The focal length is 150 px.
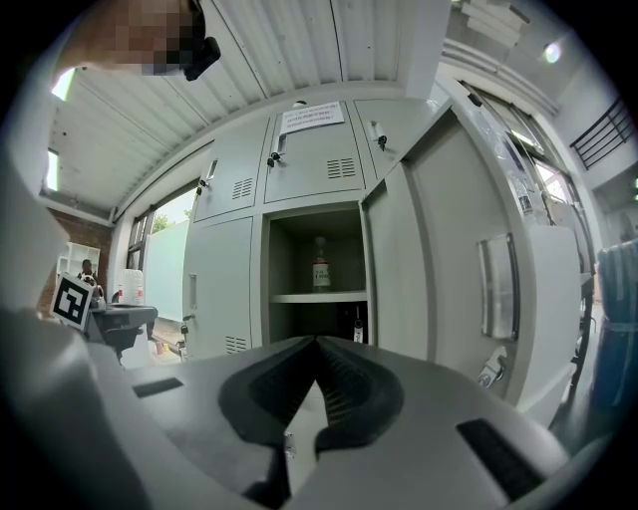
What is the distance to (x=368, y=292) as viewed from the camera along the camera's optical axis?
0.949ft

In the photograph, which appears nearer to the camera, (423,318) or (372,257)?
(423,318)

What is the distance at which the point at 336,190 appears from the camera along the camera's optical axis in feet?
1.105

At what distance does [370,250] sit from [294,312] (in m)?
0.405

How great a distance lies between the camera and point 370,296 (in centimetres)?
28.5

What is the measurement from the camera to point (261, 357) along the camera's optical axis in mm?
72

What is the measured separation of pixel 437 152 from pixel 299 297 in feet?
1.265

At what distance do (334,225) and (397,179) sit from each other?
0.267 meters

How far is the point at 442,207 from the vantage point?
0.478 ft

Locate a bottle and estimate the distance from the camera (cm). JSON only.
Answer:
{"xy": [320, 264], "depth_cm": 52.1}

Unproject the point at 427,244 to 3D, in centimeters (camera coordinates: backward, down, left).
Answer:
(-16.5, -1.8, -13.5)

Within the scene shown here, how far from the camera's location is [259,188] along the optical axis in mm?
381

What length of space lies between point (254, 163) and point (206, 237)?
270mm

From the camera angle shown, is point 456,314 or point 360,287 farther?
point 360,287

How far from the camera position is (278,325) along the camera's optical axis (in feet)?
1.316

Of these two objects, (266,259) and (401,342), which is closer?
(401,342)

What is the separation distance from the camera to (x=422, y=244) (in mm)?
165

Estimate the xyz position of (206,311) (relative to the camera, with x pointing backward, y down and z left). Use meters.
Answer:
(-0.355, 0.149, 0.317)
